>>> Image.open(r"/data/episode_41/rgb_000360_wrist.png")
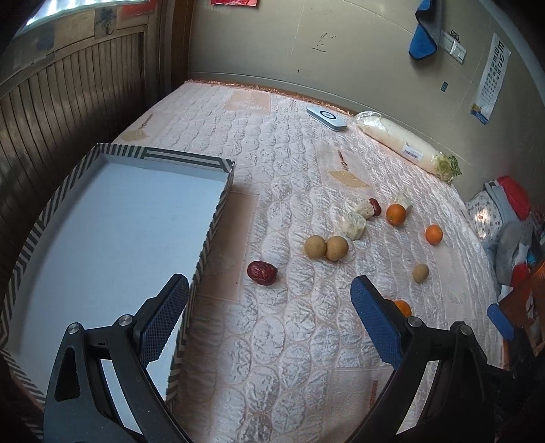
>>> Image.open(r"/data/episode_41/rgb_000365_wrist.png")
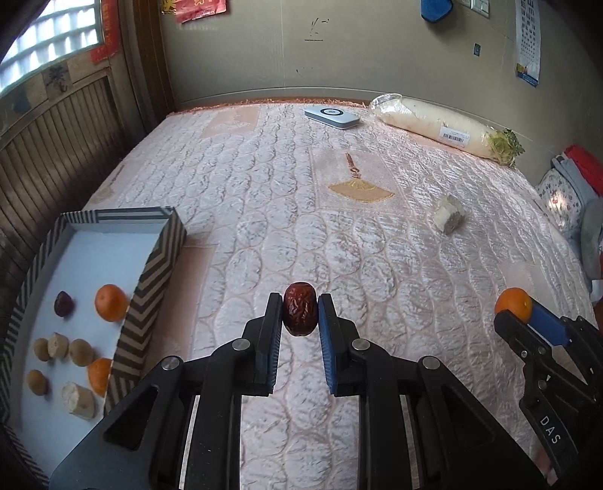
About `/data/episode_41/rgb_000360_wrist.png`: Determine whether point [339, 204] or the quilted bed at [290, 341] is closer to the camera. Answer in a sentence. Between the quilted bed at [290, 341] and point [339, 204], the nearer to the camera turns out to be the quilted bed at [290, 341].
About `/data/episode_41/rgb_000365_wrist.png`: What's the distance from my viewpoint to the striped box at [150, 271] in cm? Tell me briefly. The striped box at [150, 271] sits 14.8 cm from the camera.
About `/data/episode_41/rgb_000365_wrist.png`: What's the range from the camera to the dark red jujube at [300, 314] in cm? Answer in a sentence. The distance from the camera to the dark red jujube at [300, 314] is 11.1 cm.
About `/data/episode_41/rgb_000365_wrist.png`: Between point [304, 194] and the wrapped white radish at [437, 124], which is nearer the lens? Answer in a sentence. Of the wrapped white radish at [437, 124] and point [304, 194], nearest the camera position is point [304, 194].
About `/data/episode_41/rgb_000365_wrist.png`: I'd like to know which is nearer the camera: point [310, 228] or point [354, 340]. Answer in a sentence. Of point [310, 228] and point [354, 340], the one in front from the camera's view is point [354, 340].
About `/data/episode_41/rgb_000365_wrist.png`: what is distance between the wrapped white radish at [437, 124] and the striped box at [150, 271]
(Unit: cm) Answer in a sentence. Measured point to point, the wrapped white radish at [437, 124] and the striped box at [150, 271] are 45.4 cm apart.
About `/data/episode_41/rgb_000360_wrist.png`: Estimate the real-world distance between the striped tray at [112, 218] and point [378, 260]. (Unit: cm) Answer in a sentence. As the crow flies, the striped tray at [112, 218] to point [378, 260] is 32.9 cm.
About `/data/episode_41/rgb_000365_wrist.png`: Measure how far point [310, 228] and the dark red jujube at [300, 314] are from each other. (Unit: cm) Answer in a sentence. As the crow flies, point [310, 228] to the dark red jujube at [300, 314] is 11.3 cm.
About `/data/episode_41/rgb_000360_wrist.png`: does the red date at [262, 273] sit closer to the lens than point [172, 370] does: No
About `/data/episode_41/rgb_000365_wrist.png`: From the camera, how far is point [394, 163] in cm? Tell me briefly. The range from the camera to point [394, 163] is 29.1 cm.
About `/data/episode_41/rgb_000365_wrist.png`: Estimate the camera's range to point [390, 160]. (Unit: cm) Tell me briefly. The camera is separated from point [390, 160] by 29.6 cm.
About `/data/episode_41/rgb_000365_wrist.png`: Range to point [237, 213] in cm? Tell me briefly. Point [237, 213] lies at roughly 22.5 cm from the camera.
